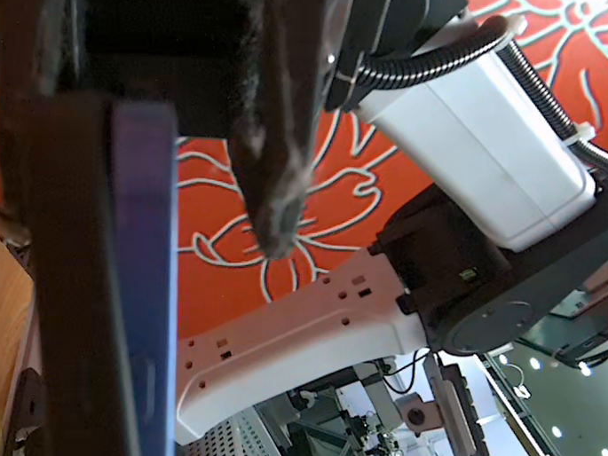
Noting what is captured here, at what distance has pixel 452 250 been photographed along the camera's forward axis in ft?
1.432

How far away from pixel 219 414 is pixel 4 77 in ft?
1.384

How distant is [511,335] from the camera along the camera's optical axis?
43.7 cm

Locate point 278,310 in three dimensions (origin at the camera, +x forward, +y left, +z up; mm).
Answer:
(458, 22, -58)

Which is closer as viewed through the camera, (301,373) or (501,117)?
(501,117)

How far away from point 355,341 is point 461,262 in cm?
8.0

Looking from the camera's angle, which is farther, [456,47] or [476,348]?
[476,348]

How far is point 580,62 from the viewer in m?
0.786

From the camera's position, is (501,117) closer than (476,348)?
Yes

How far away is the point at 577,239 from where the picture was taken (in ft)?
1.291

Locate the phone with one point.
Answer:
[147, 348]

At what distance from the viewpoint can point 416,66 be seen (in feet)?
0.913

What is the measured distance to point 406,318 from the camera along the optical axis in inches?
16.93

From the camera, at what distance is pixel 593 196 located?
39.0 cm

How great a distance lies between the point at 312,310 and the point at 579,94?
1.612 ft

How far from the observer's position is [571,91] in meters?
0.802

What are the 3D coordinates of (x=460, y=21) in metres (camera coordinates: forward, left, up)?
(0.301, -0.061, 0.083)

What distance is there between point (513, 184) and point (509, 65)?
0.064 metres
